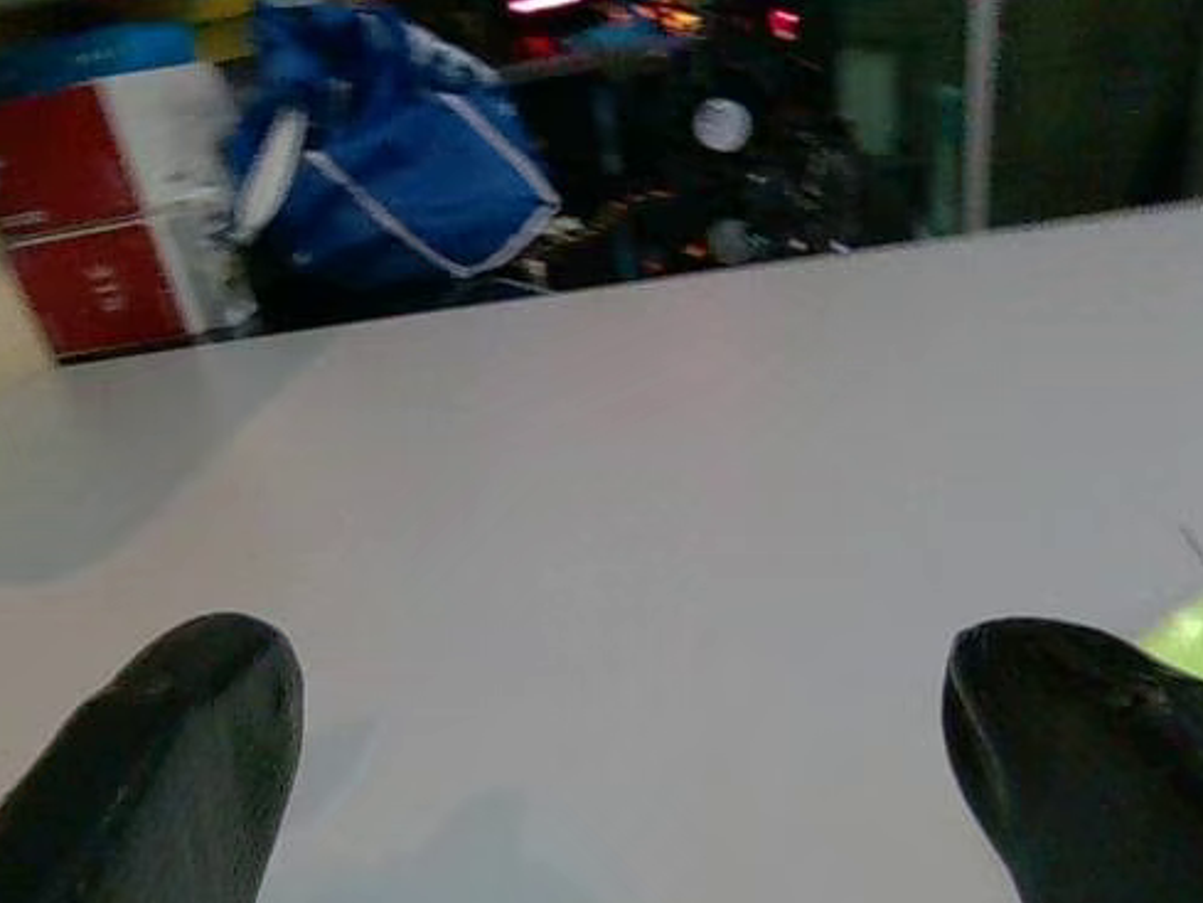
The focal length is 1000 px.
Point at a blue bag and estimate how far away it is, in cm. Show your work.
Location: (382, 156)
Endpoints: (232, 140), (534, 160)
Size in pixels = sqrt((534 - 232)^2 + (160 - 140)^2) = 303 px
True size: about 27.7 cm
Depth = focal length * true size / size in pixels = 1000 * 27.7 / 303 = 91.4 cm
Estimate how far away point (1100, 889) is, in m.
0.077
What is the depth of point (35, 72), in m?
0.864
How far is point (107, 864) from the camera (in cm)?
6.3
